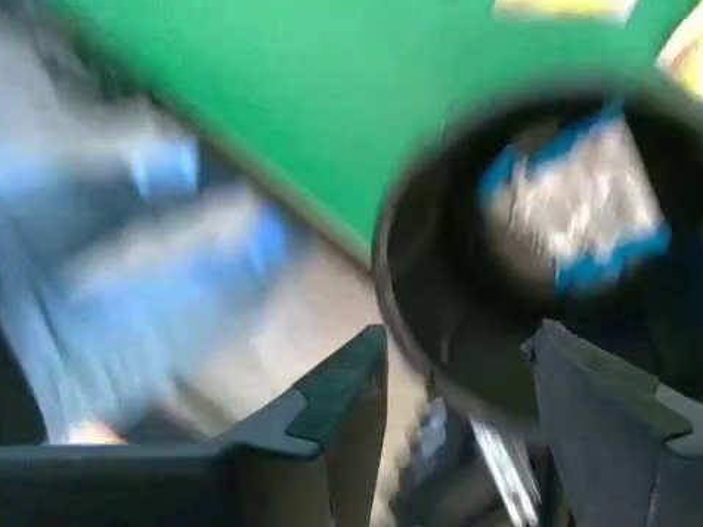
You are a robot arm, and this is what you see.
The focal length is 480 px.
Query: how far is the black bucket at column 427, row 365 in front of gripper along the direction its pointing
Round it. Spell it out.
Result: twelve centimetres
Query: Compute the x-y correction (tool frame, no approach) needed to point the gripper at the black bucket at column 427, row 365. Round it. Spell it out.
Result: left: one centimetre / down: eight centimetres
